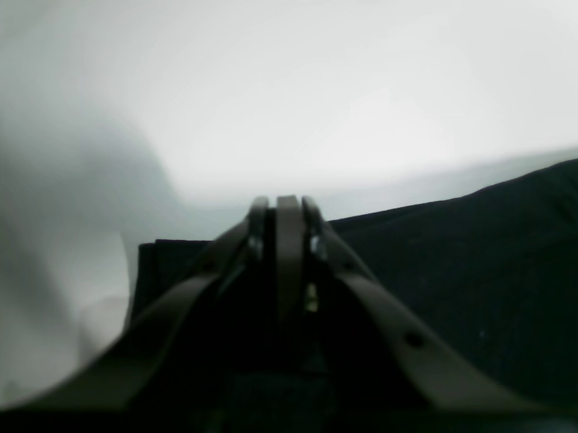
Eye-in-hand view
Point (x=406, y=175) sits 21 centimeters from the camera.
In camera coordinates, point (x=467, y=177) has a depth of 21 centimeters.
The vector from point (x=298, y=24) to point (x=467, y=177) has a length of 15 centimeters.
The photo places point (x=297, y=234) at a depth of 10 centimeters.
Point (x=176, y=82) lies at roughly 22 centimeters from the camera.
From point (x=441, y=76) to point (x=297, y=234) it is 18 centimeters.
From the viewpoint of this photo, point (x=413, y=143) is 21 centimeters away.
